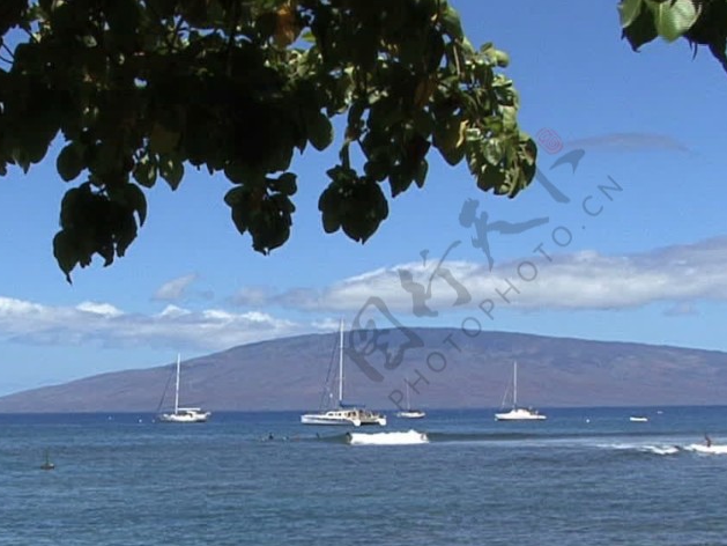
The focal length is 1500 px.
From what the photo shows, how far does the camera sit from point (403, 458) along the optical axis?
5590cm

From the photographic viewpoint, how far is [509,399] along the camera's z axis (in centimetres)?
2034

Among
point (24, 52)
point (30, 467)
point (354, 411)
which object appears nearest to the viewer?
point (24, 52)

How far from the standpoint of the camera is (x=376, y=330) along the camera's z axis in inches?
186

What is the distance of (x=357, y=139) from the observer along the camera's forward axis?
4.76m

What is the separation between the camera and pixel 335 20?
4524mm

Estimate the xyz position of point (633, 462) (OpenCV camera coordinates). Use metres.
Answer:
(9.12, 6.44, 52.10)

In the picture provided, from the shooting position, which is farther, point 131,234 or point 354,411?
point 354,411

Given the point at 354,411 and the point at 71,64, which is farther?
the point at 354,411

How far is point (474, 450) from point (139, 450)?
1515 cm

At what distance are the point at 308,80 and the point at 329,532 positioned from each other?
2680 cm

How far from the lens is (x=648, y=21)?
2.51m

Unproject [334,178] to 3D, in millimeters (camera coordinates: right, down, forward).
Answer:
(-89, -281, 4531)

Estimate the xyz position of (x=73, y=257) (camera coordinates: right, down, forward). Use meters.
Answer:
(-0.82, -0.05, 4.19)

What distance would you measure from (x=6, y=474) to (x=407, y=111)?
46091 mm

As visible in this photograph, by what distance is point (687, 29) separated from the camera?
252 centimetres

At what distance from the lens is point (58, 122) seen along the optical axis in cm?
417

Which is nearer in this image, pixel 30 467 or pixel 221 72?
pixel 221 72

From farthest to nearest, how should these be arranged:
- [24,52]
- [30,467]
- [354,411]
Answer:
[354,411] > [30,467] > [24,52]

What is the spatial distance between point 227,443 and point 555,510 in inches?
1523

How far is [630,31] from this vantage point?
2530mm

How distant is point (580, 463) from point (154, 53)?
47547 mm

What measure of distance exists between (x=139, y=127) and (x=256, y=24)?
677 mm
